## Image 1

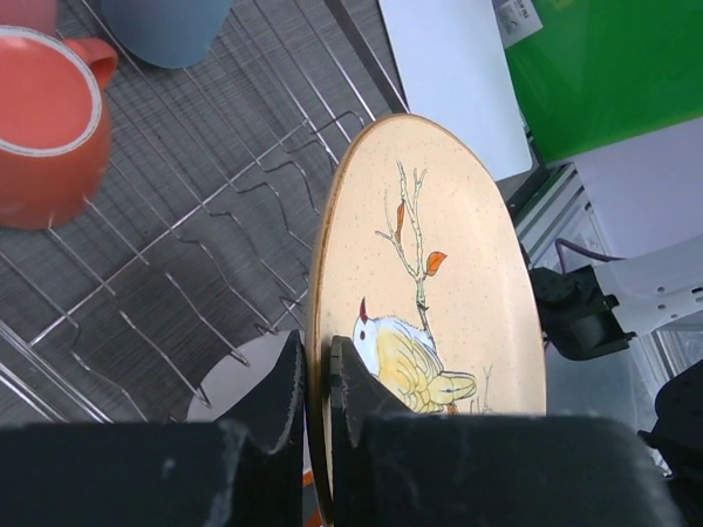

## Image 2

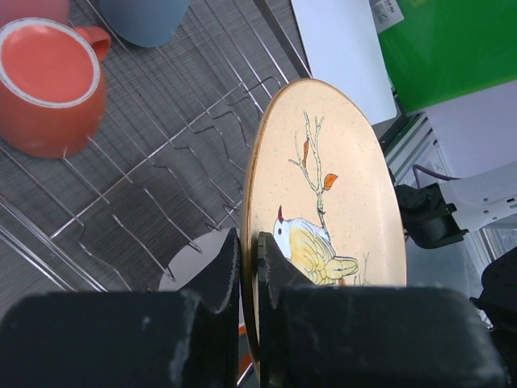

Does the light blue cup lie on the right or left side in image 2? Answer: left
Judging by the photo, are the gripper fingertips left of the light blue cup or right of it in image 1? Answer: right
